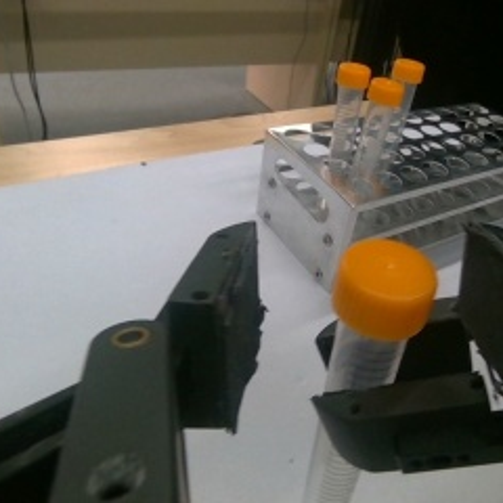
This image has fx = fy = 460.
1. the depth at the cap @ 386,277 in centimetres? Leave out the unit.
9.3
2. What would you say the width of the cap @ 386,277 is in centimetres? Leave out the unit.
2.0
